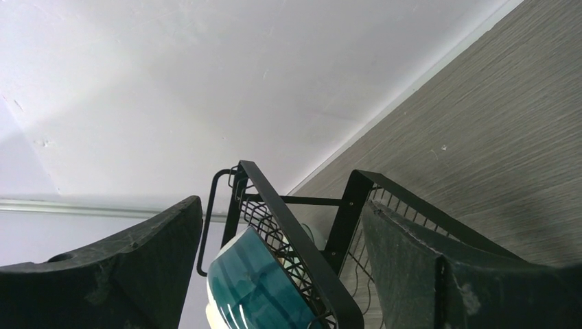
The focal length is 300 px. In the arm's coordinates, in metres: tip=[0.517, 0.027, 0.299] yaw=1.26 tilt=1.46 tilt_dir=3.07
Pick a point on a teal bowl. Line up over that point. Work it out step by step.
Teal bowl: at (257, 301)
Where the gripper would land: (580, 243)
Gap right in the picture ≈ -0.061 m
Gap up in the picture ≈ -0.044 m
Picture right, in the arm's axes = (cos(yaw), sin(yaw)) = (cos(1.26), sin(1.26)) = (0.306, 0.952)
Picture up, in the arm's axes = (-sin(yaw), cos(yaw)) = (-0.952, 0.306)
Move = gap right × picture right + gap up × picture up = -0.061 × (0.306, 0.952) + (-0.044) × (-0.952, 0.306) = (0.023, -0.072) m
Target = tip + move = (0.517, 0.027) + (0.023, -0.072) = (0.540, -0.045) m
Distance to move = √(0.023² + (-0.072)²) = 0.076 m
Lined up before moving (within 0.02 m)? 0.076 ≥ 0.02, so no
